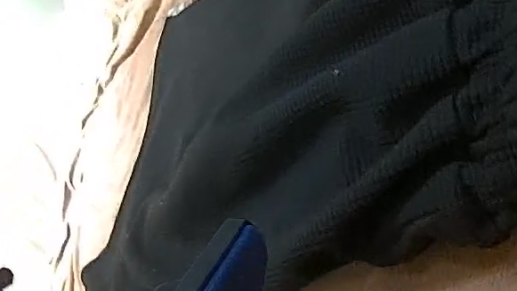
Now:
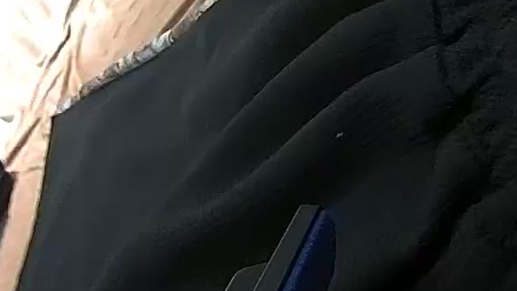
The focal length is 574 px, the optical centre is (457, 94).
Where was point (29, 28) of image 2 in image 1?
[37, 200]
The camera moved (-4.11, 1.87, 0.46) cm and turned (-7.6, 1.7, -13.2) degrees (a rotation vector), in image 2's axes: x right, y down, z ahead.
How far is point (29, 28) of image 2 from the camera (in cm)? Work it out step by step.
In image 1: (37, 200)
Lens distortion: too large to triangulate
Depth ≈ 75.4 cm
